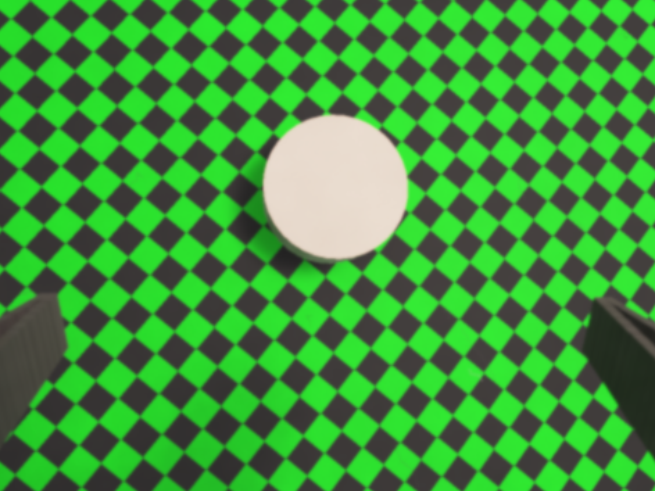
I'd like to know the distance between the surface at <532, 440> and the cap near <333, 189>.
~127 millimeters
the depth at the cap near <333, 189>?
~199 millimeters
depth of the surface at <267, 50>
~226 millimeters
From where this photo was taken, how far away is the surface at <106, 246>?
~211 millimeters
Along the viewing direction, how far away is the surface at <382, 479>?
~215 millimeters
